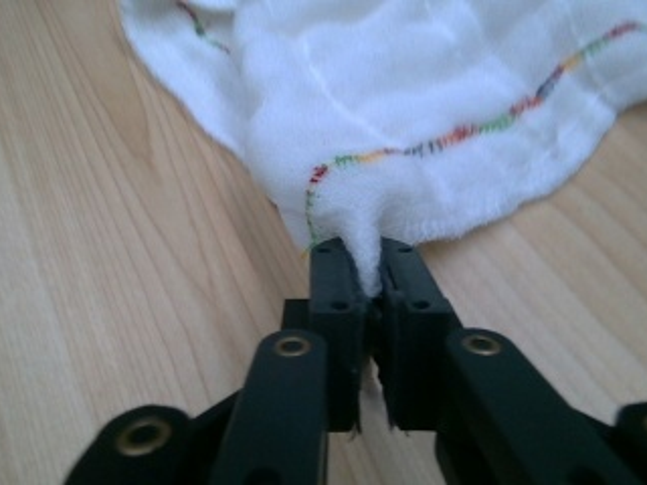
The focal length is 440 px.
**Along the viewing direction, how far away is the cloth located at (464,112)? Use meters. Use a full sentence.**
The cloth located at (464,112) appears at a camera distance of 0.144 metres.

**Along the viewing direction, how far away is the spot at (478,308)? Use meters. Use a full sentence.**
The spot at (478,308) appears at a camera distance of 0.128 metres.

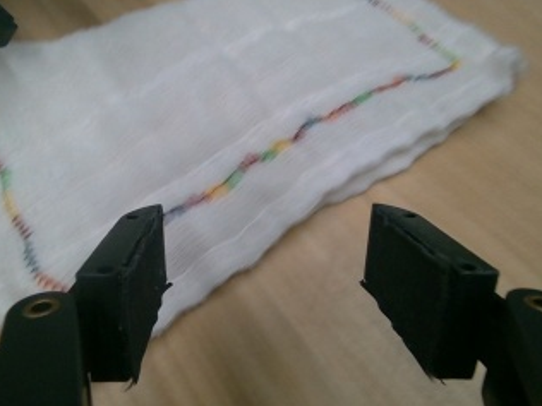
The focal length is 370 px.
**Along the viewing direction, how far away is the towel located at (206,127)? Use meters. Use a full sentence.**
The towel located at (206,127) appears at a camera distance of 0.170 metres.

**Along the viewing direction, how far away is the spot at (403,314)? Use meters. Use a full sentence.**
The spot at (403,314) appears at a camera distance of 0.085 metres.

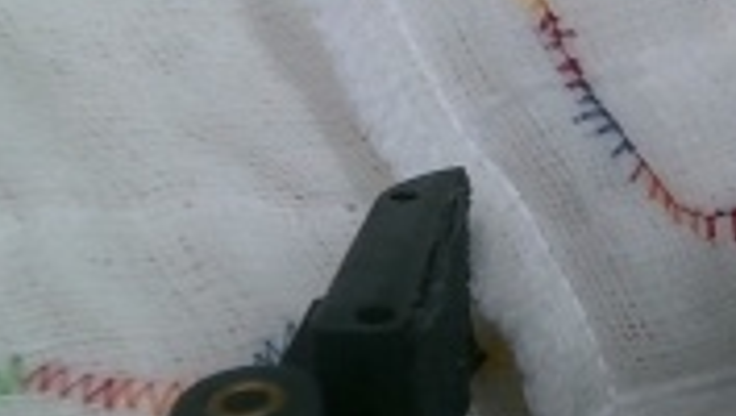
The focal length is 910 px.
**Along the viewing direction, how far away is the cloth located at (600,131)? Use meters. Use a full sentence.**
The cloth located at (600,131) appears at a camera distance of 0.102 metres.

**Along the viewing direction, how far away is the spot at (347,39)? Use meters. Use a full sentence.**
The spot at (347,39) appears at a camera distance of 0.116 metres.

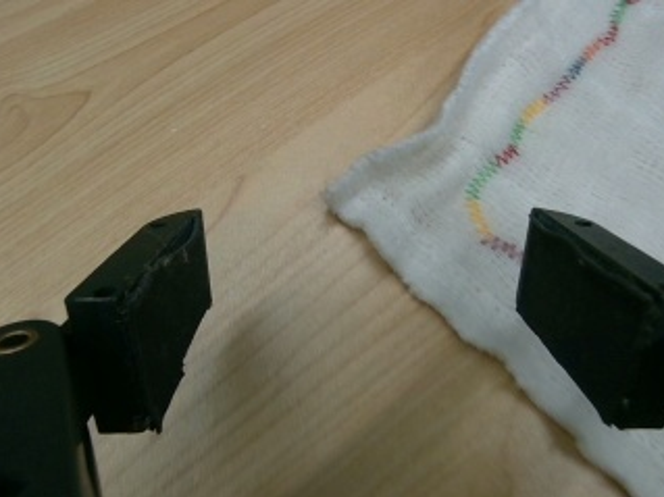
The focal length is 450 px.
**Along the viewing direction, how far away is the spot at (188,150)? Use meters. Use a full sentence.**
The spot at (188,150) appears at a camera distance of 0.139 metres.

**Along the viewing direction, how far away is the cloth located at (644,125)? Use meters. Use a full sentence.**
The cloth located at (644,125) appears at a camera distance of 0.143 metres.

